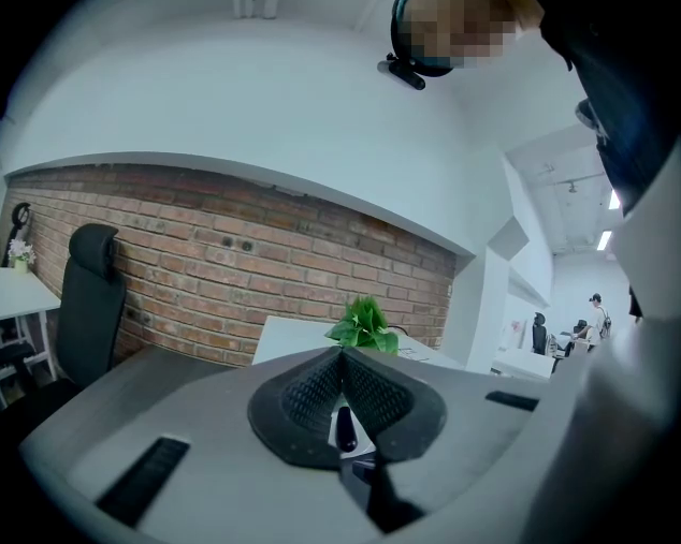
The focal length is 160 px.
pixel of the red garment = not in view
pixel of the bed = no bed visible
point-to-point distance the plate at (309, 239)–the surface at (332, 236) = no plate in view
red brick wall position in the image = (234, 275)
